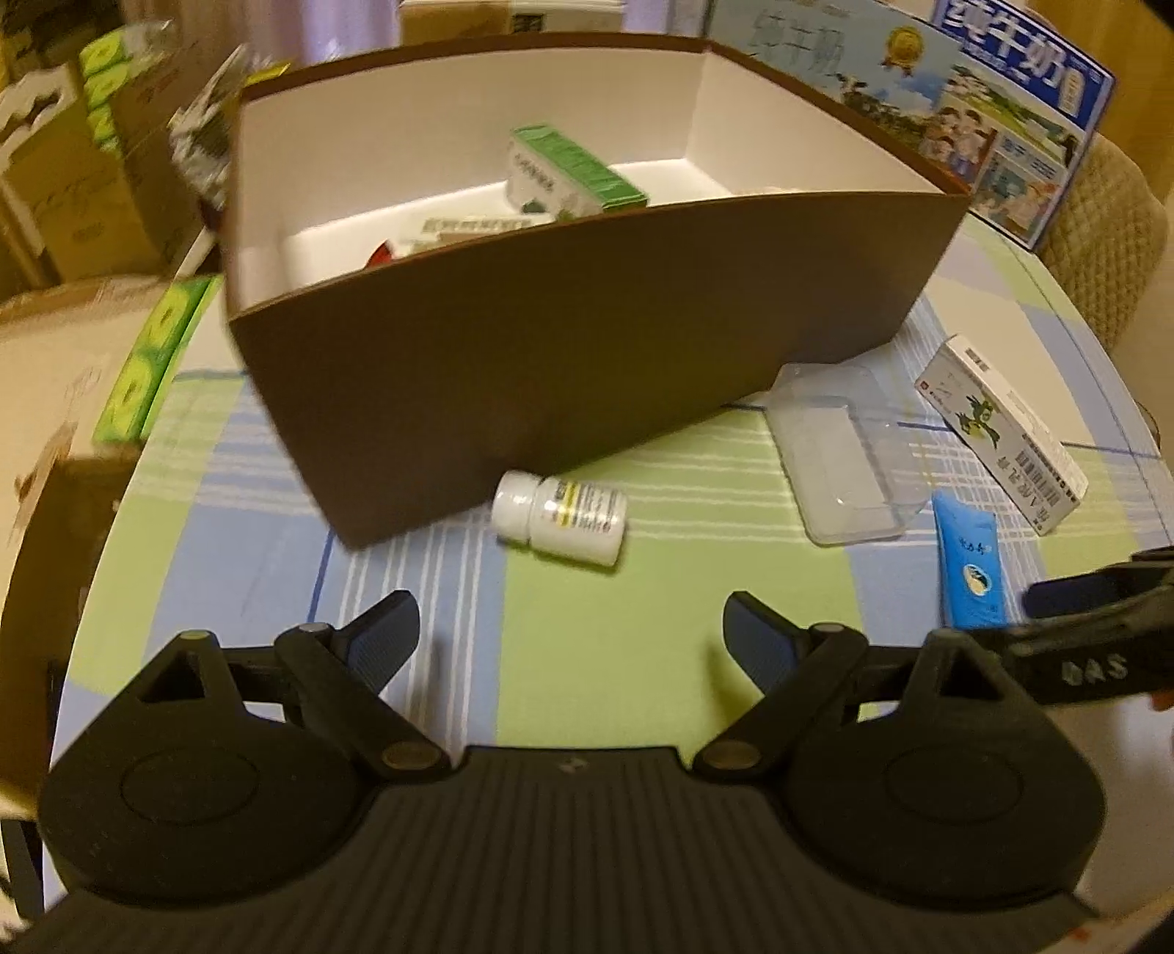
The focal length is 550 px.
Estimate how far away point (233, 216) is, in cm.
14.0
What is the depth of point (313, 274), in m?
0.293
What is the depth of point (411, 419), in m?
0.159
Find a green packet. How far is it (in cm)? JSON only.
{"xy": [128, 405], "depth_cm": 44.6}
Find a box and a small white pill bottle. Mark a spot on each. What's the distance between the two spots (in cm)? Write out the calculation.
Box: at (960, 382), depth ≈ 25.7 cm
Small white pill bottle: at (564, 518), depth ≈ 19.2 cm
Offset in the image plane ≈ 23.7 cm
Depth offset = 25.7 − 19.2 = 6.5 cm
Total distance = √(offset in the image plane² + depth offset²) = √(23.7² + 6.5²) = 24.6 cm
